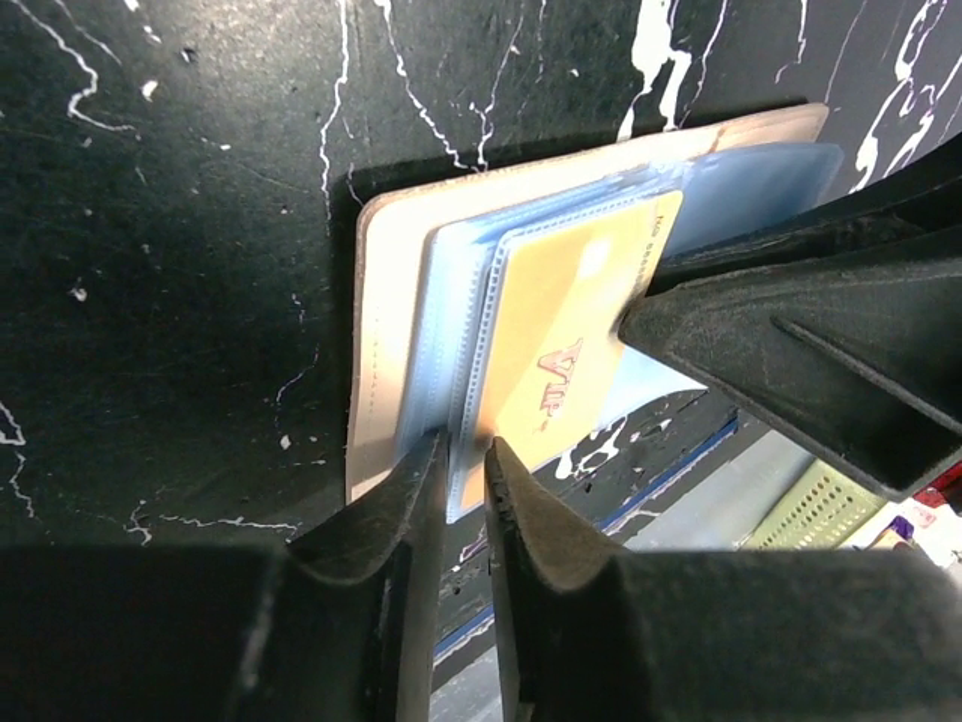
lateral correction for the beige card holder near (396, 224) ... Left
